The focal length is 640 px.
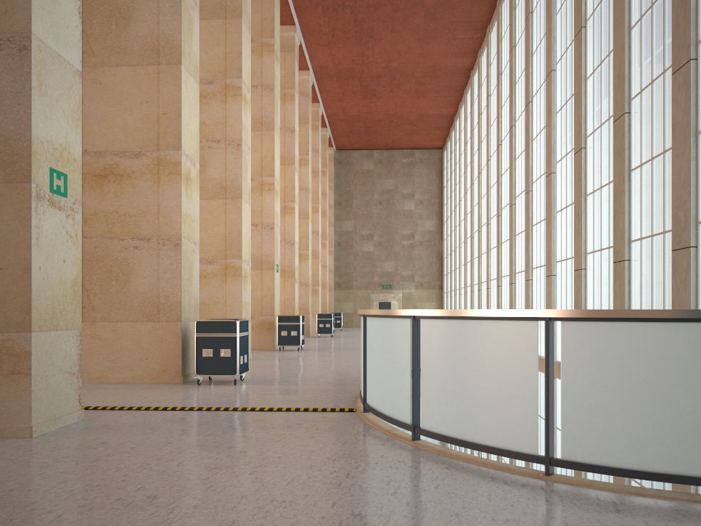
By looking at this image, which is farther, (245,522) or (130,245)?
(130,245)

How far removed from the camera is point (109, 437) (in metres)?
8.76

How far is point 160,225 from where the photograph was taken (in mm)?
15595

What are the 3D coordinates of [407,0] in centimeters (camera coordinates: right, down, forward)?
(287, -1317, 3335)

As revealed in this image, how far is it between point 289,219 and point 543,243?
15.9 m

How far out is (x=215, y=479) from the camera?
6.55 meters

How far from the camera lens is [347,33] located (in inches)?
1462

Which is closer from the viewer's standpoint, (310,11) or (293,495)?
(293,495)

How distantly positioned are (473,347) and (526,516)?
245 centimetres

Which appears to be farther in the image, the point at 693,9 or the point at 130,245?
the point at 130,245

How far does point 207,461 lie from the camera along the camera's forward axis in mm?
7312

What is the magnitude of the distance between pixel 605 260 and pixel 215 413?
11.3 metres

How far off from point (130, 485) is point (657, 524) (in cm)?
489

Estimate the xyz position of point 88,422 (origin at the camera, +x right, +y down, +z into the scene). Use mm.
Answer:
(-4106, 2496, 9904)

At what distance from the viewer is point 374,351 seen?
1004cm

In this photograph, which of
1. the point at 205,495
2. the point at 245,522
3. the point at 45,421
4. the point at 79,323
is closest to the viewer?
the point at 245,522

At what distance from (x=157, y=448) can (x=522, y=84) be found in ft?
79.3

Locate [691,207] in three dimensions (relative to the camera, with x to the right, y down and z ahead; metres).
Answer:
(6.36, -1.02, 12.08)

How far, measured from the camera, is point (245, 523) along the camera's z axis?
5164mm

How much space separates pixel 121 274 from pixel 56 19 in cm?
705

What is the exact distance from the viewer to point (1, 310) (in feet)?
29.1

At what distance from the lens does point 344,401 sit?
480 inches

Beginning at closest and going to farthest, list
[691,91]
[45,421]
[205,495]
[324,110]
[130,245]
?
[205,495] → [45,421] → [691,91] → [130,245] → [324,110]
